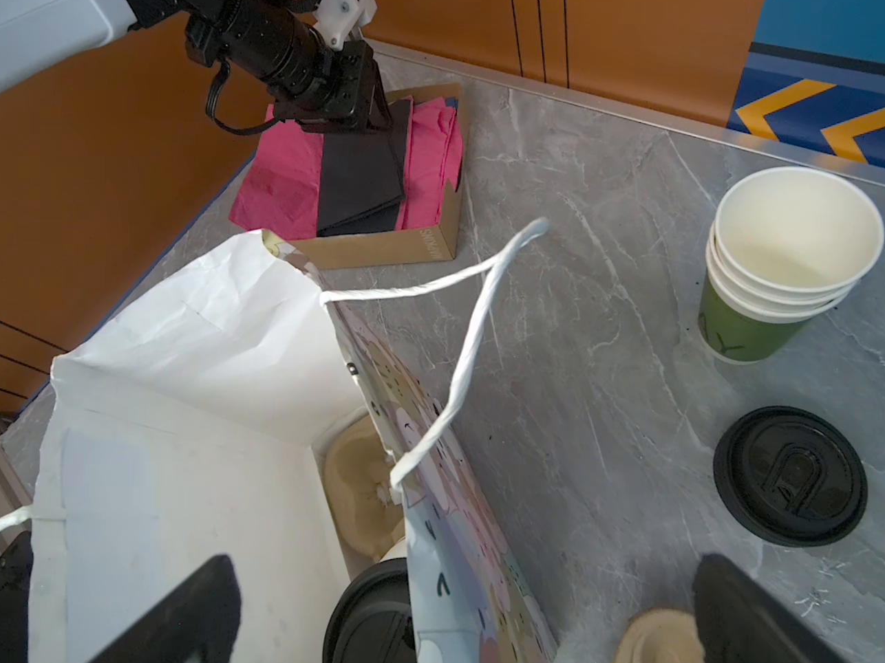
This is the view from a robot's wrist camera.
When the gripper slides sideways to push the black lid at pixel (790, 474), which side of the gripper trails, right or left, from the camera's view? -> left
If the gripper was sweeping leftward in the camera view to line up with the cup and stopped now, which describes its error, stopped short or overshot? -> overshot
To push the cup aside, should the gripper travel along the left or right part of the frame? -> right
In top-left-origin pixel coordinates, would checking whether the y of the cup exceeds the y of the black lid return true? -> no
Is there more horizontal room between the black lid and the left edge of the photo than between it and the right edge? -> yes
